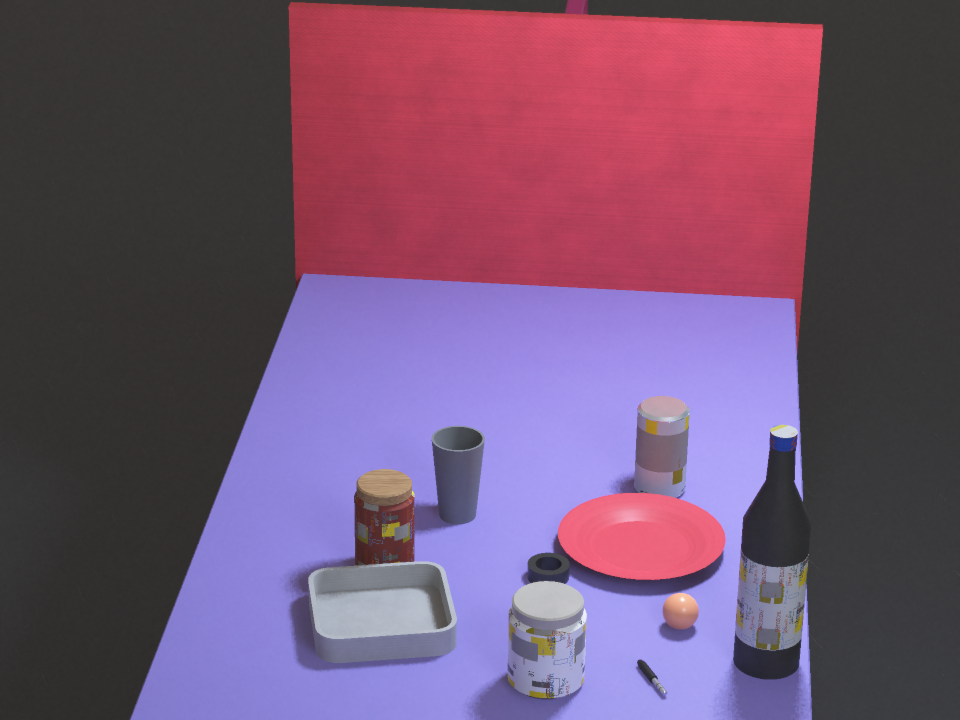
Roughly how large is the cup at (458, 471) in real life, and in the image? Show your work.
True size ≈ 12.2 cm
Edges: (458, 426), (458, 523)
Apparent size = 523 - 426 = 97 px
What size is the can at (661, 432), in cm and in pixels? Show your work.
True size ≈ 12.4 cm
Edges: (658, 493), (664, 396)
Apparent size = √((664 - 658)² + (493 - 396)²) = 97 px
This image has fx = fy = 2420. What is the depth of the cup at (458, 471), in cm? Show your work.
Depth = focal length × true size / apparent size = 2420 × 12.2 / 97 = 304.4 cm
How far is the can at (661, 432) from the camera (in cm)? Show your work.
Depth = focal length × true size / apparent size = 2420 × 12.4 / 97 = 309.4 cm
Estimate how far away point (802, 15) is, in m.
6.78
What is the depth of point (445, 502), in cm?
303.2
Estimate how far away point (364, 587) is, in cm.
290.2
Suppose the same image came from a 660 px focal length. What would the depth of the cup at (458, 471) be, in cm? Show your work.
Depth = focal length × true size / apparent size = 660 × 12.2 / 97 = 83.0 cm
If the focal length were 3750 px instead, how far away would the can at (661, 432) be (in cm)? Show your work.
Depth = focal length × true size / apparent size = 3750 × 12.4 / 97 = 479.4 cm
